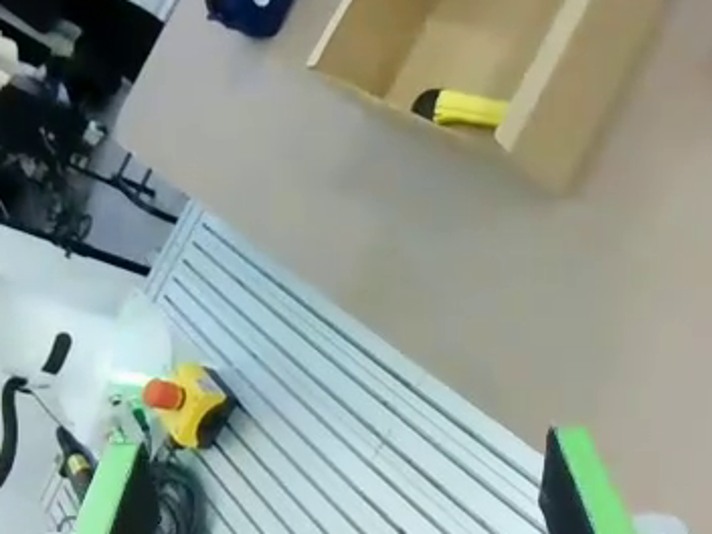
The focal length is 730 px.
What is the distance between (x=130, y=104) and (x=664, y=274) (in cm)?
80.6

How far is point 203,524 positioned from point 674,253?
659 mm

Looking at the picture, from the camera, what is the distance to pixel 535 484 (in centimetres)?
61.0

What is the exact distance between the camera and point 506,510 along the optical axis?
0.620 metres

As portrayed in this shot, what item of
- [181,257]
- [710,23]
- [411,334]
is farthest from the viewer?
[181,257]

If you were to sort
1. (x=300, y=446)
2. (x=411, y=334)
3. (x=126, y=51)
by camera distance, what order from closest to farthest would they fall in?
(x=411, y=334)
(x=300, y=446)
(x=126, y=51)

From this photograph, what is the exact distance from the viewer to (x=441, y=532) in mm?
654

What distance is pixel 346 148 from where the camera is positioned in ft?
2.276

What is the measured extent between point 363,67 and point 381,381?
1.036 ft

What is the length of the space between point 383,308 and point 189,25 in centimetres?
57.5

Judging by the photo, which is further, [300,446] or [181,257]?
[181,257]

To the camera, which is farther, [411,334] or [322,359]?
[322,359]

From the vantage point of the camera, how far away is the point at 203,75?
0.900 meters

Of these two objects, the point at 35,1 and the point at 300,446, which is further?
the point at 35,1

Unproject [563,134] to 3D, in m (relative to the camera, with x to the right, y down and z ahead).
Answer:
(0.147, -0.093, 0.498)

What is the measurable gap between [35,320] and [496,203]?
569mm

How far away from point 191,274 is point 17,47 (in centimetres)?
123.1

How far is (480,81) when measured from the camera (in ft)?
2.003

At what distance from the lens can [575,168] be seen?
52.6 centimetres

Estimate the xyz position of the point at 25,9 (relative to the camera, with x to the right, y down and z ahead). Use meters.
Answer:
(-0.879, -0.682, 1.731)

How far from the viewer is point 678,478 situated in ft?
1.364

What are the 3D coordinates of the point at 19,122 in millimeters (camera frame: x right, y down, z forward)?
(-1391, -591, 2771)

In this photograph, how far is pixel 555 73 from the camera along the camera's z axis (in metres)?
0.461
